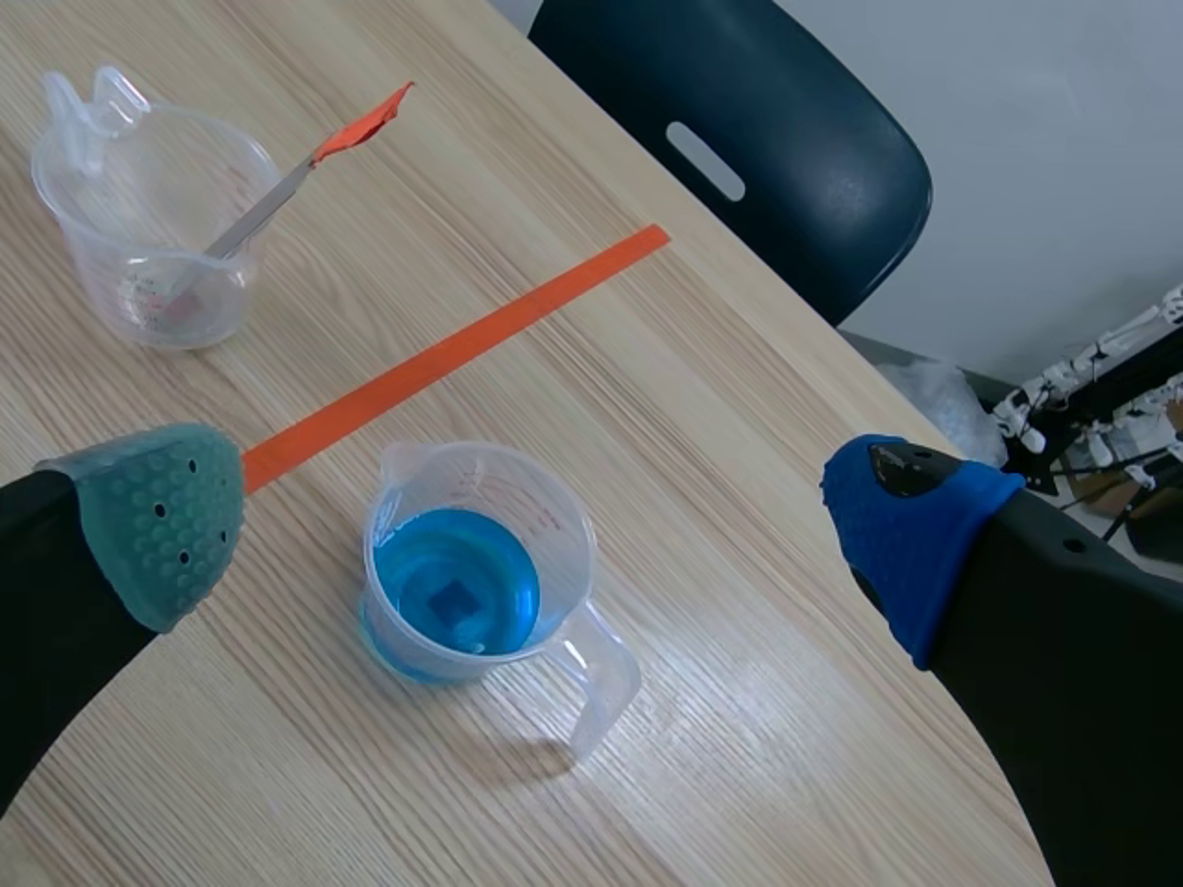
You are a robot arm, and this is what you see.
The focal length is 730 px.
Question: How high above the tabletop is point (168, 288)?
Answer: about 6.1 cm

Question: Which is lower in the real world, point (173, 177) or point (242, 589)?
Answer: point (242, 589)

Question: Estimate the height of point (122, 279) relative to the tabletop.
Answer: about 6.2 cm

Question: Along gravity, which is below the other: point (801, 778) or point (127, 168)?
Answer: point (801, 778)

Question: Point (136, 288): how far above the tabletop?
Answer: about 5.8 cm

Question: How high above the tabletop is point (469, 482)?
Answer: about 6.5 cm

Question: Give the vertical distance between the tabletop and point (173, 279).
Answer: about 6.8 cm

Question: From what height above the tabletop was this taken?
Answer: about 34.6 cm

